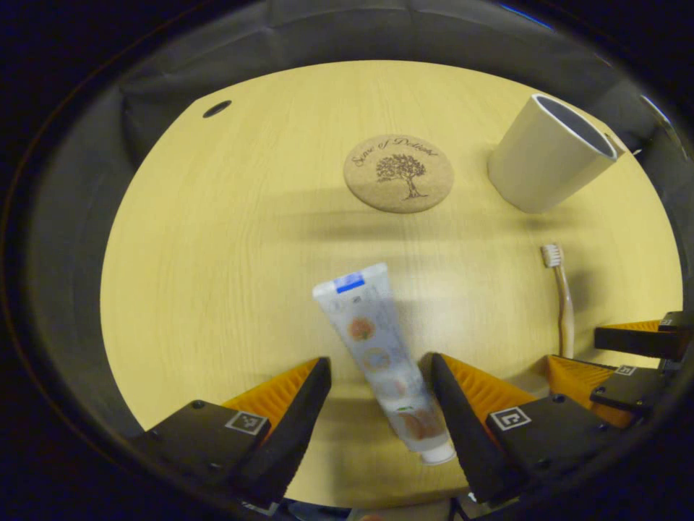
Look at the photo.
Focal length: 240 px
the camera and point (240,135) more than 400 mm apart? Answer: No.
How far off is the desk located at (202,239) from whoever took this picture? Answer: About 187 mm.
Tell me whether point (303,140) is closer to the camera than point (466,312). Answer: No.
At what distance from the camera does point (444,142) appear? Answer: About 182 mm.
